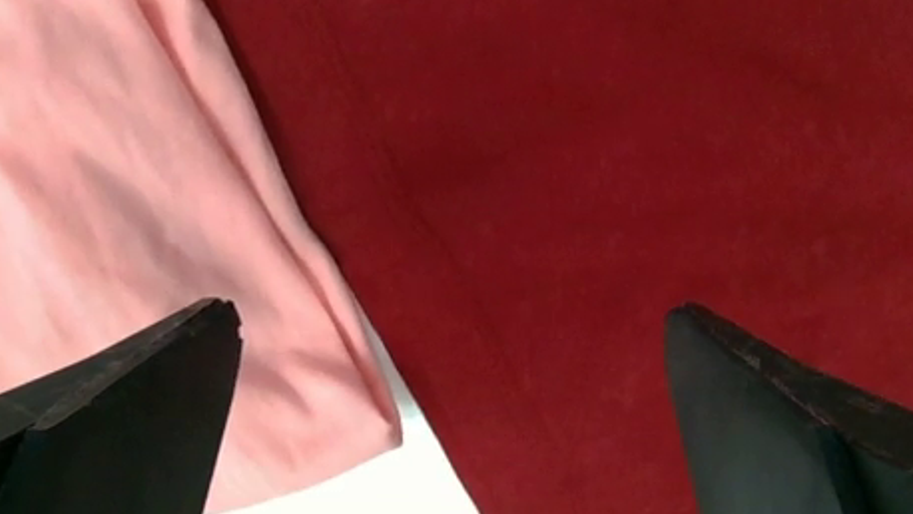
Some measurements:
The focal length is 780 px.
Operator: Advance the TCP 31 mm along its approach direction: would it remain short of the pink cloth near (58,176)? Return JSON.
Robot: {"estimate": true}
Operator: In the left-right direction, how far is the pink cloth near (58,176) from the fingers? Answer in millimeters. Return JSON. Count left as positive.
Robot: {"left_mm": 97}
